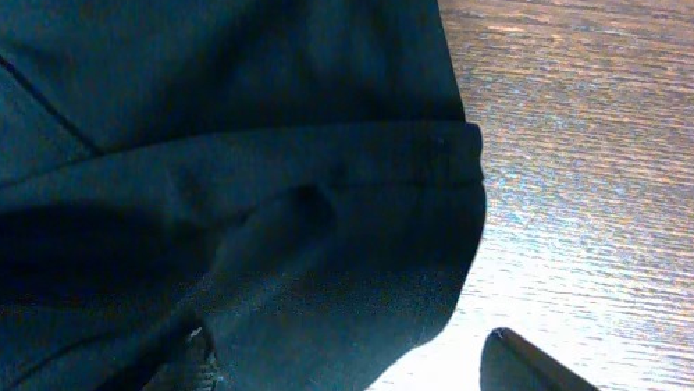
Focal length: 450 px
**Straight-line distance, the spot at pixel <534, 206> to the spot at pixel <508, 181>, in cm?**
1.1 centimetres

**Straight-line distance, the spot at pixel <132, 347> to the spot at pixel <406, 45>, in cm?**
12.4 centimetres

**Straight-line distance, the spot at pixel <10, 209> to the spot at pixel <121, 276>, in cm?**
3.8 centimetres

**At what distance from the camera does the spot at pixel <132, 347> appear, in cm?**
14.3 centimetres

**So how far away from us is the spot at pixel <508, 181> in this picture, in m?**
0.129 metres

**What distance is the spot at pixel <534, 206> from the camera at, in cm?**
13.0 centimetres

